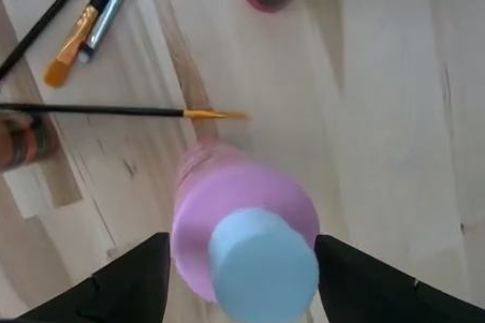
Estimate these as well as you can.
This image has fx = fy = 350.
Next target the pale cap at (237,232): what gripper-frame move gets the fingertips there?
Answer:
left by 4 millimeters, up by 19 millimeters, back by 22 millimeters
